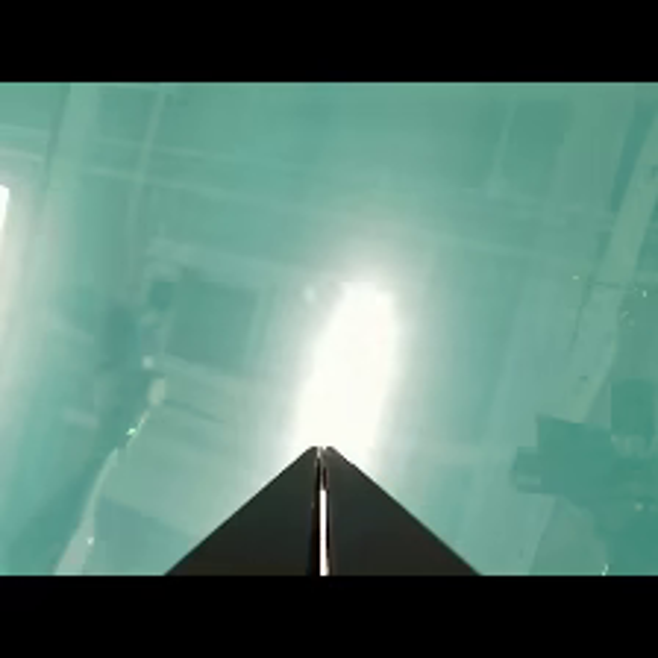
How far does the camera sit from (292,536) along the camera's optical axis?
0.117m

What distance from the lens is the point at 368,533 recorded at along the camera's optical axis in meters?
0.116

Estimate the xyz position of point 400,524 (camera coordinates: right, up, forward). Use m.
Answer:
(0.021, -0.028, 0.120)

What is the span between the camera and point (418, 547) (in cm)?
11.0

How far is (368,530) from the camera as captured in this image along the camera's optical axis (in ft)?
0.385

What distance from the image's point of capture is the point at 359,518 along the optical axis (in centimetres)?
12.3

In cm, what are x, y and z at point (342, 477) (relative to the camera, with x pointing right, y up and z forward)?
(1.2, -2.4, 14.4)

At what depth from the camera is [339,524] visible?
125 mm

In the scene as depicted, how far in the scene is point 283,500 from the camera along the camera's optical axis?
0.132 meters

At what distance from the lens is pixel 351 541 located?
11.5cm

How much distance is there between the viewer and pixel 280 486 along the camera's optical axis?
0.458 feet
